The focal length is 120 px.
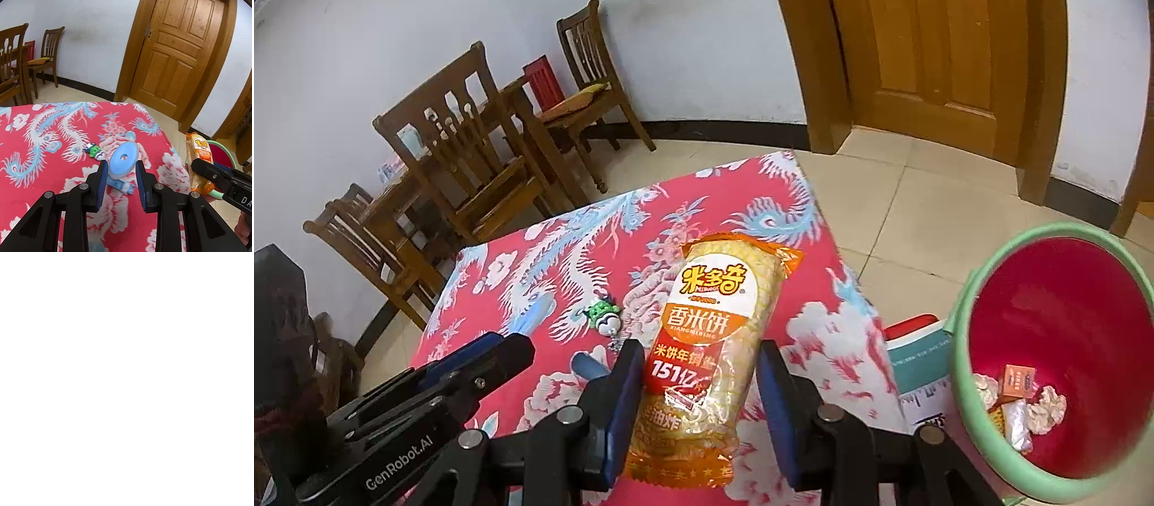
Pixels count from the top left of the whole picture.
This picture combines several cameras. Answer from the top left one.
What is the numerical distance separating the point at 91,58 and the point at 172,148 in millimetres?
1393

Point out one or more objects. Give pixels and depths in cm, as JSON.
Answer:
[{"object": "blue tube", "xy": [119, 185], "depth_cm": 19.1}, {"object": "round blue disc", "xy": [123, 162], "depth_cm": 13.2}, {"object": "wooden door", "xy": [176, 58], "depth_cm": 114.6}, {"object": "red flowered tablecloth", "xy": [28, 164], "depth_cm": 17.1}, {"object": "small green toy keychain", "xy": [94, 152], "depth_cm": 22.4}]

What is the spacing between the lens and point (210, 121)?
1.150 metres

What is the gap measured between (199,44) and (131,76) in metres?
0.945

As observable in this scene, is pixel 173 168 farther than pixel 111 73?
No

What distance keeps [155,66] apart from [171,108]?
1.913 feet

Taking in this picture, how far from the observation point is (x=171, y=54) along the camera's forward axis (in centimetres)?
114.1

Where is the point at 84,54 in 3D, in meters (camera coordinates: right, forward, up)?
(-0.501, 1.234, 0.896)

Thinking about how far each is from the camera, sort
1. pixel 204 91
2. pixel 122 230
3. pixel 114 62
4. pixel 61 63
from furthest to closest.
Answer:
pixel 61 63, pixel 114 62, pixel 204 91, pixel 122 230

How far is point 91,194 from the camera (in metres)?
0.070

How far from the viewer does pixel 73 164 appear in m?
0.208

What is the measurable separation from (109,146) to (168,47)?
1392mm

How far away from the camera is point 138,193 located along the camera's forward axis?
0.641 feet

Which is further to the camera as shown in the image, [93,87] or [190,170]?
[93,87]

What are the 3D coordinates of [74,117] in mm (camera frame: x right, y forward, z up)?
(-142, 308, 23)

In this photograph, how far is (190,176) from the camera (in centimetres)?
13.1

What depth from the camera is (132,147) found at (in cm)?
14.0

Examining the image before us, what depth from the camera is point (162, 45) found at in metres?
1.130
